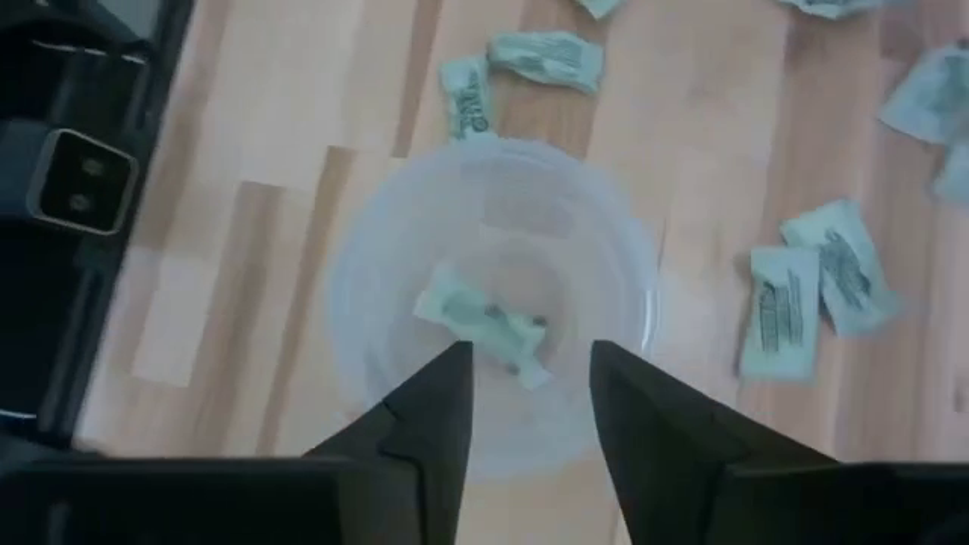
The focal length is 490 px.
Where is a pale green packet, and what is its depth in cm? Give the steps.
Pixel: (863, 305)
Edge pixels: (816, 210), (868, 331)
Apparent size = √((868 − 816)² + (331 − 210)²) = 132 px
Actual size ≈ 6.2 cm
Depth = focal length × actual size / apparent size = 490 × 6.2 / 132 = 23.0 cm
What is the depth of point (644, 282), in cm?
16.2
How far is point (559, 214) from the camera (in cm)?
17.1
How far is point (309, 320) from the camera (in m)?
0.25
